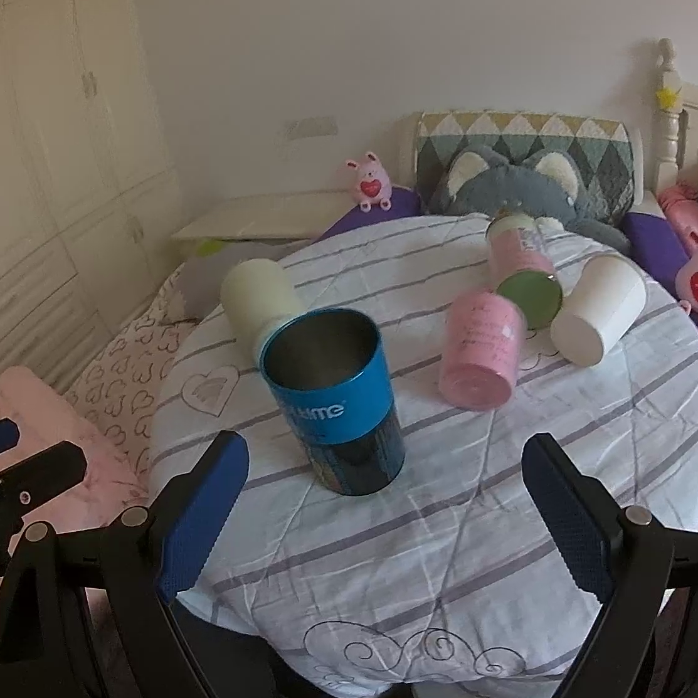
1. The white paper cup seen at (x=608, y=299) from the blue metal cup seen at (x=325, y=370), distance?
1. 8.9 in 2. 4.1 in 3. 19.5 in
1.
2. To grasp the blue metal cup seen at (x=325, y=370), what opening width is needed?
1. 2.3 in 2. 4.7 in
1.
